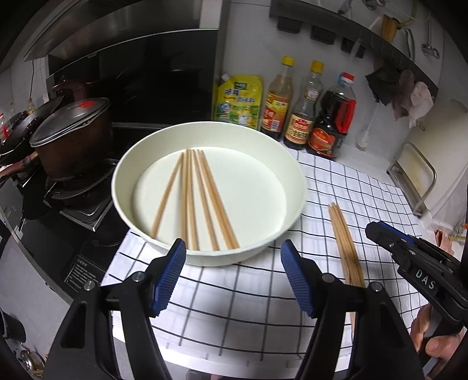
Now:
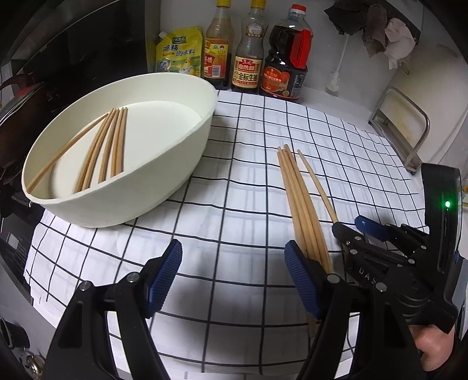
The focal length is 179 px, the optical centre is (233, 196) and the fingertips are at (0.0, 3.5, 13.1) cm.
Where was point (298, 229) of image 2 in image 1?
[345, 266]
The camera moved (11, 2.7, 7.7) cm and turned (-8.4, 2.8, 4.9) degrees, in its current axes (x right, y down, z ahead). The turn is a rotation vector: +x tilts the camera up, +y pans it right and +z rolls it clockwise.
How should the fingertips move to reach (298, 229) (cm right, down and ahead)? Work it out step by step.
In image 1: (345, 266)
Lens distortion: too large to triangulate
Depth ~ 18.6 cm
Right of the camera ~ 7.1 cm
Down from the camera ~ 3.6 cm
Offset = (right, down, depth) - fingertips = (7.1, 3.6, 18.6) - (0.0, 3.5, 13.1) = (7.1, 0.1, 5.5) cm
Between the fingers? no
